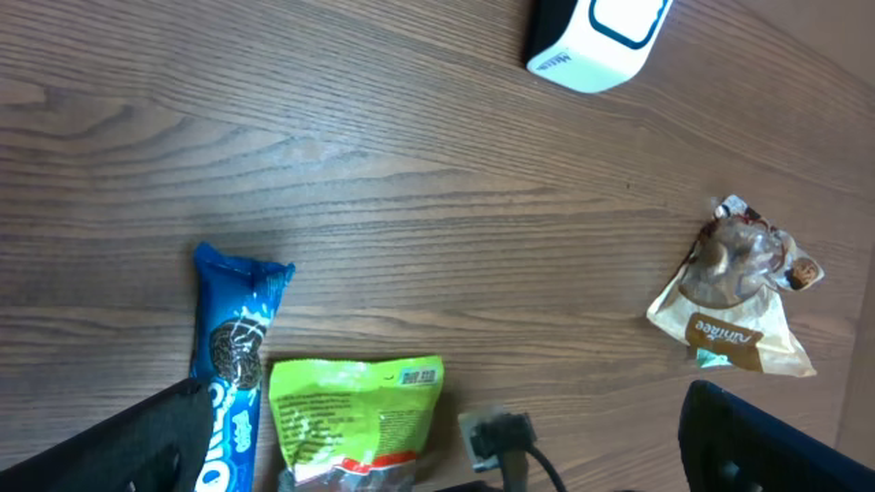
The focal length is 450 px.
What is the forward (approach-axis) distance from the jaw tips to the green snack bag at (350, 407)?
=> ~17 cm
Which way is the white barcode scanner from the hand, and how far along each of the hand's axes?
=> 12 cm right, then 7 cm up, then 31 cm forward
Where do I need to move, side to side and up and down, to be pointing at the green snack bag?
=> 6 cm left, then 18 cm down
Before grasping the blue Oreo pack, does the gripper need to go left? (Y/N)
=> Y
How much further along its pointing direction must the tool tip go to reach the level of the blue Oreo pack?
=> ~16 cm
